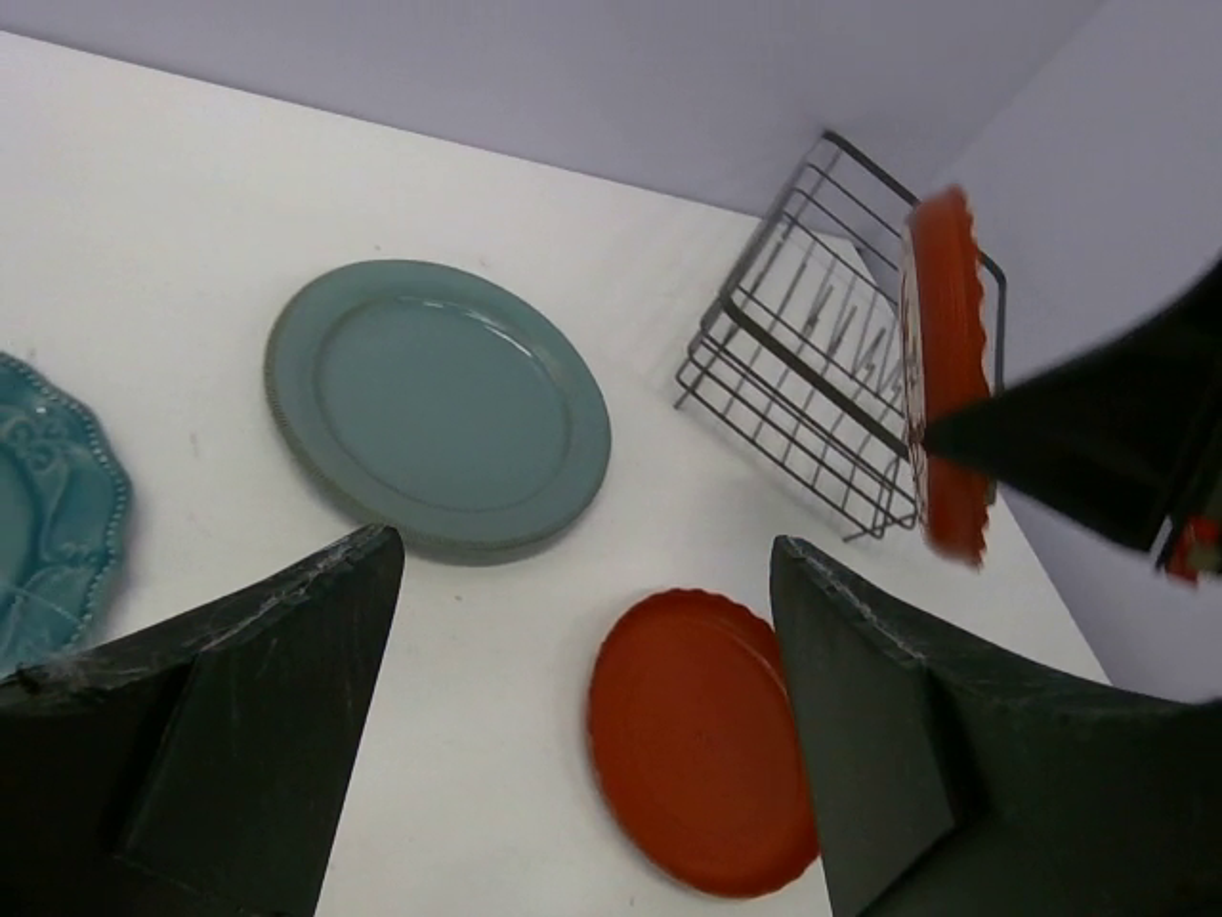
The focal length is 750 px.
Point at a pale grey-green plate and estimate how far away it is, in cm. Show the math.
Position in the image: (443, 409)
Edge pixels: (312, 285), (566, 525)
Apparent size = √((566 − 312)² + (525 − 285)²) = 349 px
True size ≈ 21.4 cm
Depth = focal length × true size ÷ apparent size = 750 × 21.4 ÷ 349 = 46.0 cm
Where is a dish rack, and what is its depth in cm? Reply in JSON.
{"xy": [799, 277], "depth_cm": 79.3}
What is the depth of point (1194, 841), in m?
0.046
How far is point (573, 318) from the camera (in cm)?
59.2
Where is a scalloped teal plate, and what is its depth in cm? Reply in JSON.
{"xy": [65, 491], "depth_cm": 33.1}
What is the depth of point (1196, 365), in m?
0.206
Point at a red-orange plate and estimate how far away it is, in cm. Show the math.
Position in the image: (940, 281)
Edge pixels: (936, 196), (955, 557)
Apparent size = √((955 − 936)² + (557 − 196)²) = 361 px
True size ≈ 14.4 cm
Depth = focal length × true size ÷ apparent size = 750 × 14.4 ÷ 361 = 29.9 cm
